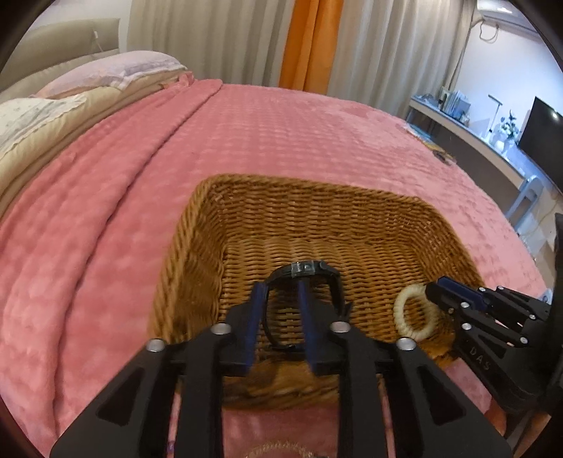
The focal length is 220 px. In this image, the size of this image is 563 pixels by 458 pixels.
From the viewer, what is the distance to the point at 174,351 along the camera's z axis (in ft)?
0.227

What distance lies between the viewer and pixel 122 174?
252mm

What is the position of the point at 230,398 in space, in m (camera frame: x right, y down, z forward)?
(-0.024, 0.078, 0.079)

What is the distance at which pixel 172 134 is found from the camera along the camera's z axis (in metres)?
0.393

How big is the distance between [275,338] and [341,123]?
68.6cm

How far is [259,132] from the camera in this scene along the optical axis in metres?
0.446

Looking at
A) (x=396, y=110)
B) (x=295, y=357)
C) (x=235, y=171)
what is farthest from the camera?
(x=396, y=110)

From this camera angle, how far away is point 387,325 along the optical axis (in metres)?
0.167

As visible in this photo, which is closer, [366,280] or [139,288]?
[139,288]

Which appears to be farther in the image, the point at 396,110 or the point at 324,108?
the point at 396,110

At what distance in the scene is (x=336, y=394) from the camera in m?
0.087

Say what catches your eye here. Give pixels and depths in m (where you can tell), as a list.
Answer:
- black wristwatch (306, 268): 0.142 m
- cream braided ring (399, 310)
- monitor (542, 130)
- woven wicker basket (299, 185): 0.209 m

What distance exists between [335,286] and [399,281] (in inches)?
3.93

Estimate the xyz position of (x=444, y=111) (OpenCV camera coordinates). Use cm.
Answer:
(159.3, -118.3, 140.1)

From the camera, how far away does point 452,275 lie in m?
0.184

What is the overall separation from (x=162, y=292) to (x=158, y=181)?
0.226 meters

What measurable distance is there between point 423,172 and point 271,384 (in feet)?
1.933

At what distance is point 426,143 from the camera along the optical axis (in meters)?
0.753
